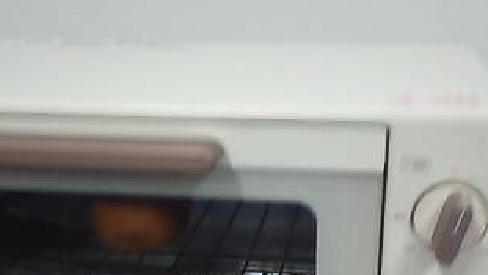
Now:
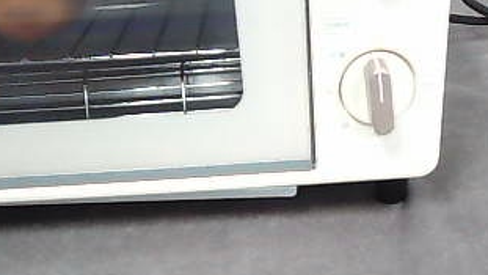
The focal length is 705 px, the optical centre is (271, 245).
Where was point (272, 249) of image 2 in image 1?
out of view
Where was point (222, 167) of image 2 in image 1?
out of view
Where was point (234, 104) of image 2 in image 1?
out of view
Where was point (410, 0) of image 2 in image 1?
out of view
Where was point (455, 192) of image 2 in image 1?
out of view
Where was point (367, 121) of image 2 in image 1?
out of view
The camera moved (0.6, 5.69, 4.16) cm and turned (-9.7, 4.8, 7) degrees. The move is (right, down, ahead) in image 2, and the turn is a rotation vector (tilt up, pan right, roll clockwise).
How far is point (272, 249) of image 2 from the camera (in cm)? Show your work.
Match in image 1: out of view, so can't triangulate
Estimated depth ~ 37.2 cm
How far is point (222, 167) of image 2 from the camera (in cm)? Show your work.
Match in image 1: out of view, so can't triangulate
Estimated depth ~ 37.2 cm
